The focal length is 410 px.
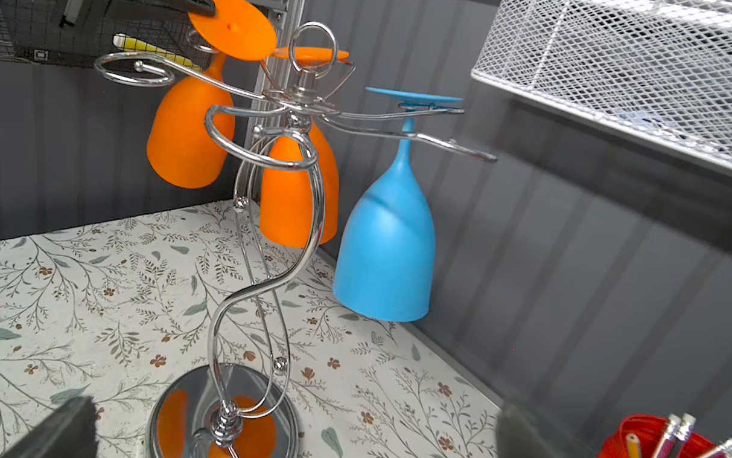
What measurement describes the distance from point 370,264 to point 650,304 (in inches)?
13.37

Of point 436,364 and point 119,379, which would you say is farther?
point 436,364

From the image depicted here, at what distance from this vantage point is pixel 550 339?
570 mm

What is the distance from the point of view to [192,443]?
366mm

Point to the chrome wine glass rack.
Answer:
(272,273)

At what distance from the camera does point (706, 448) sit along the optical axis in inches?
15.68

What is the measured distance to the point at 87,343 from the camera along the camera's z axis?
1.397ft

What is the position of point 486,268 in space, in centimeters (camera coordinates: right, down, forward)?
(15.8, 4.8, 60.2)

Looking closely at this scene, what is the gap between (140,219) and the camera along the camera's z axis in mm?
639

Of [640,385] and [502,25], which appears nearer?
[502,25]

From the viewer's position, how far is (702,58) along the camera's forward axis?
339 mm

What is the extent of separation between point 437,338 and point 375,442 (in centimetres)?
23.6

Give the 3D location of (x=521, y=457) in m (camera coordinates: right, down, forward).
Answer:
(0.031, 0.044, 0.097)

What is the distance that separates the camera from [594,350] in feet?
1.78

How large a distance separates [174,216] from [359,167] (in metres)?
0.34

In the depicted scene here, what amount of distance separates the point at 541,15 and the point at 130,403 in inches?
20.61

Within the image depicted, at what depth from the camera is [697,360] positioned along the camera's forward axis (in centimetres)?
48.6

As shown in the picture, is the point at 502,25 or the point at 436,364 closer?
the point at 502,25
